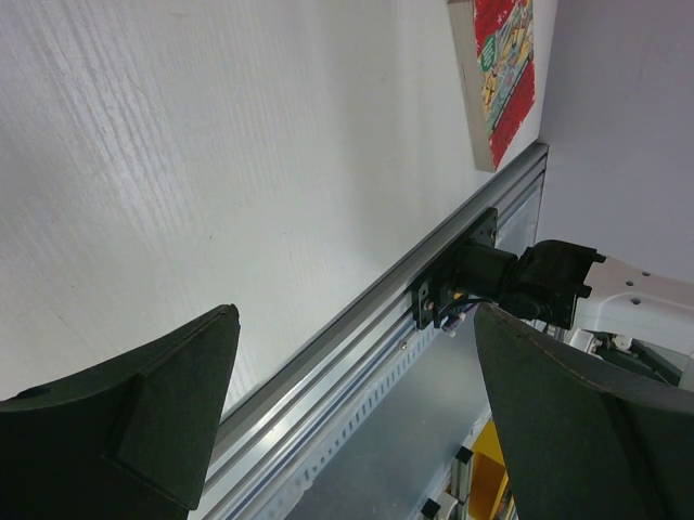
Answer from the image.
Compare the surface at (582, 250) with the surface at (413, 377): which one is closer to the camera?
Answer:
The surface at (582, 250) is in front.
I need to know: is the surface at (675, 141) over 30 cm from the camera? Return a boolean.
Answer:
True
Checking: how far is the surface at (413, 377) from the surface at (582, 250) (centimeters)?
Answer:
Approximately 24.8 cm.
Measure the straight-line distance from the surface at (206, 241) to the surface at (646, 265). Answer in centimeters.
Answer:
Approximately 72.9 cm.
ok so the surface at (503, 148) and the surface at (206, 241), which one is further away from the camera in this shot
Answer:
I'd go with the surface at (503, 148).
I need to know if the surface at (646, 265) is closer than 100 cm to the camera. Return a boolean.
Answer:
True
